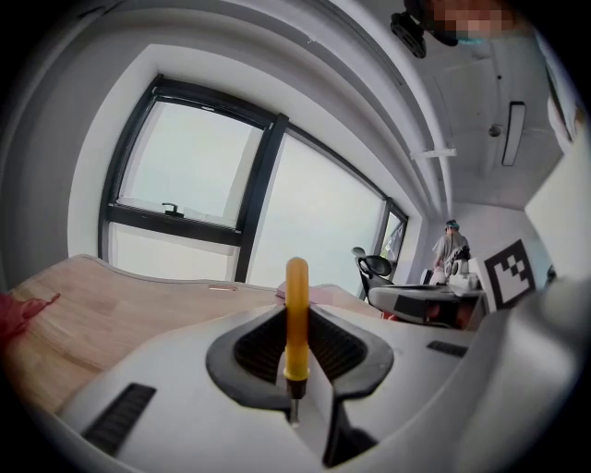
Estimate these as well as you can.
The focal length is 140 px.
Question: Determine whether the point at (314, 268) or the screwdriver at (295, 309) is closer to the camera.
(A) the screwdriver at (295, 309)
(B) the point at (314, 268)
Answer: A

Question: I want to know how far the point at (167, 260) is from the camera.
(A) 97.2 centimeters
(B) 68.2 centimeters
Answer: B

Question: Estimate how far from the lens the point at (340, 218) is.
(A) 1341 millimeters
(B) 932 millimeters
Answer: A

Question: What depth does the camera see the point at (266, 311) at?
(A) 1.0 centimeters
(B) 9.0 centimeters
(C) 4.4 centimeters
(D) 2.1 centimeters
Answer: B

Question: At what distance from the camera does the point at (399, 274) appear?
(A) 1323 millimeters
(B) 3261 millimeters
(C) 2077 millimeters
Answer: C

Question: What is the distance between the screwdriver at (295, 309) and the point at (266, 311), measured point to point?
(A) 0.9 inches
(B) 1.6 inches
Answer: A

